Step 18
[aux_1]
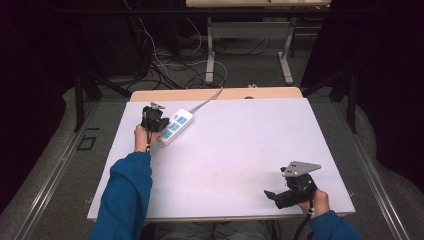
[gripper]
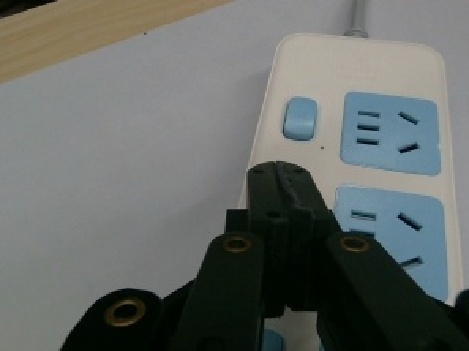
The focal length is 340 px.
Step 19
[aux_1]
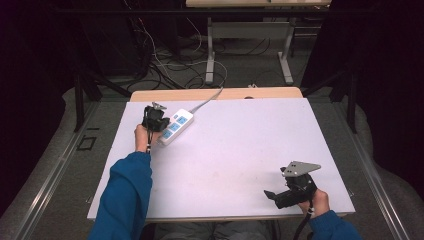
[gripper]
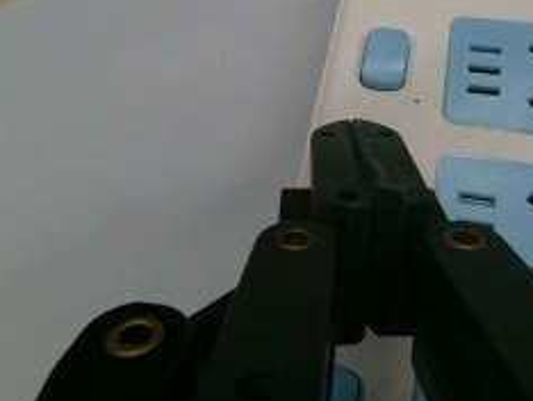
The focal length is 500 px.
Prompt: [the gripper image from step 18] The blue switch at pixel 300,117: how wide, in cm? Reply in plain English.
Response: About 1.1 cm, judging by the image.

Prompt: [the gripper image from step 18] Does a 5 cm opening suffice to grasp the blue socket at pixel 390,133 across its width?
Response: yes

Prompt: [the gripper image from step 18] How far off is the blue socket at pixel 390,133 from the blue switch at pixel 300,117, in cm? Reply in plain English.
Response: Close to 3.3 cm.

